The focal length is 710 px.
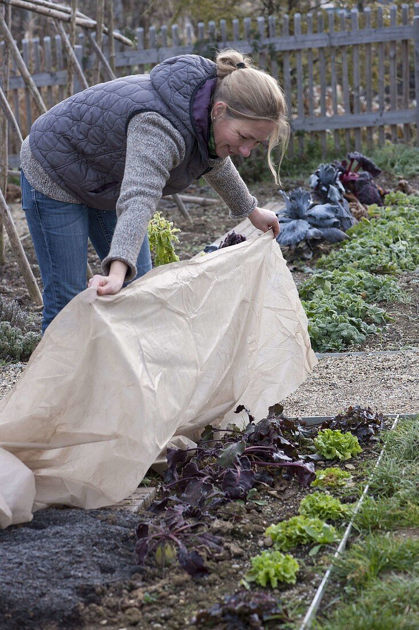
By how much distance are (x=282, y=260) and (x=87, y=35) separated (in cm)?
505

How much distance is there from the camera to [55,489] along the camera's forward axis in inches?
91.7

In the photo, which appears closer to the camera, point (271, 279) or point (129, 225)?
point (129, 225)

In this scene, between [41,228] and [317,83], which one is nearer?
[41,228]

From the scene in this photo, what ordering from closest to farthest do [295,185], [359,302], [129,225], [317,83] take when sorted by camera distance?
[129,225]
[359,302]
[295,185]
[317,83]

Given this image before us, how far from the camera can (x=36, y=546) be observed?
6.69 ft

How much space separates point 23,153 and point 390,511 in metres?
1.89

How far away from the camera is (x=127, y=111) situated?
7.89 ft

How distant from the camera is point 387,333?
4301 mm

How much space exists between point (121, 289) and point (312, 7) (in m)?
9.80

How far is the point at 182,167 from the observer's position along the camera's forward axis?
255cm

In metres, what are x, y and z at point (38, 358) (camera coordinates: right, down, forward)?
(-0.56, 0.14, 2.29)

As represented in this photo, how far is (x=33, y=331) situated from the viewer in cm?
468

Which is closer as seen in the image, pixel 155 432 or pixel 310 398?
pixel 155 432

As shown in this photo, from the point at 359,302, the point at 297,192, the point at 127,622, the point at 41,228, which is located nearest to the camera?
the point at 127,622

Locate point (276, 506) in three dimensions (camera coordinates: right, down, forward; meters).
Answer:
(0.22, 0.64, 2.35)

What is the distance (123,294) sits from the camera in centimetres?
231

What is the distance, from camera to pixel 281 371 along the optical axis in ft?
10.2

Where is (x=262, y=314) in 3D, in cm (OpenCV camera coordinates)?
(24, 0, 314)

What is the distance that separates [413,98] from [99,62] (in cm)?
706

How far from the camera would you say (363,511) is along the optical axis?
2186 mm

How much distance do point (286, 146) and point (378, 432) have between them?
1.19 metres

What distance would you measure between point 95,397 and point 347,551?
0.89 m
